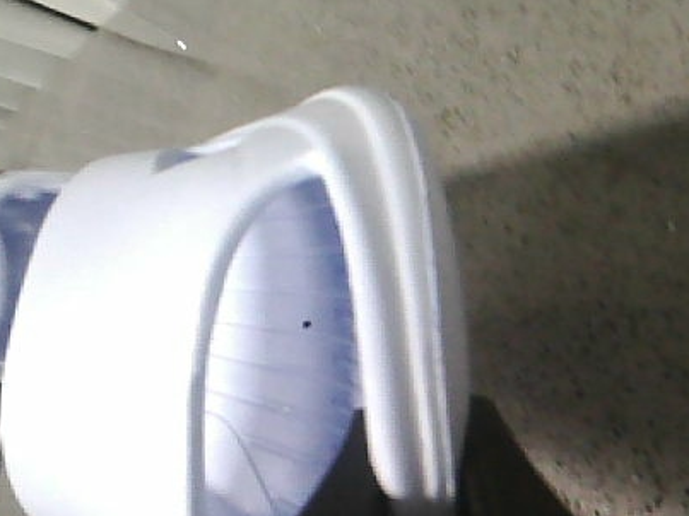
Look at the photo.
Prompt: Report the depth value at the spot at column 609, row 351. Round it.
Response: 24 cm

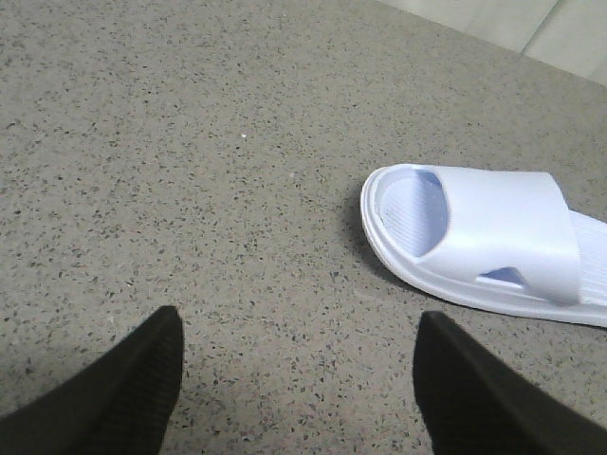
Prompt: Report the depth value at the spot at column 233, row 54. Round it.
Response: 37 cm

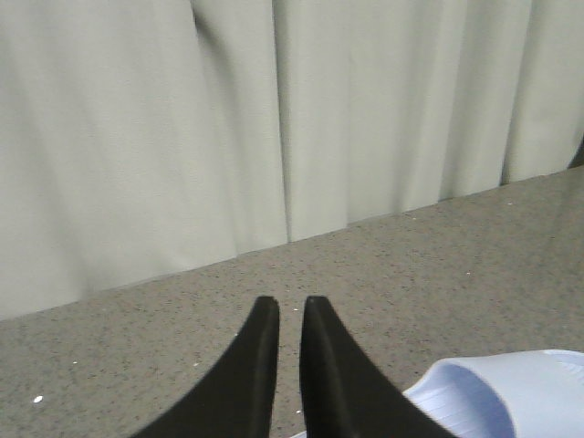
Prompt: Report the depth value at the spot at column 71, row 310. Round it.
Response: 49 cm

